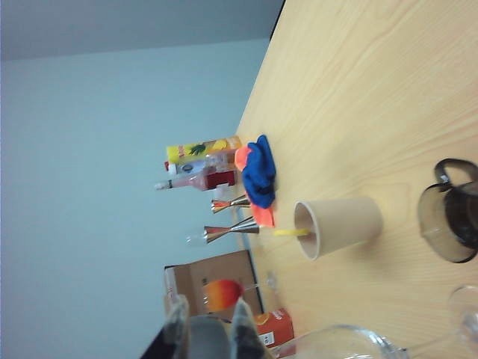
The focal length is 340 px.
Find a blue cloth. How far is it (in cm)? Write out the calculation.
Location: (259, 170)
Endpoints: (258, 137), (258, 206)
Apparent size = 206 − 137 = 69 px
Actual size ≈ 16.7 cm
Depth = focal length × actual size ÷ apparent size = 340 × 16.7 ÷ 69 = 82.3 cm
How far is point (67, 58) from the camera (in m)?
2.229
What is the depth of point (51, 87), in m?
2.138
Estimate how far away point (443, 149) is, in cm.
32.1
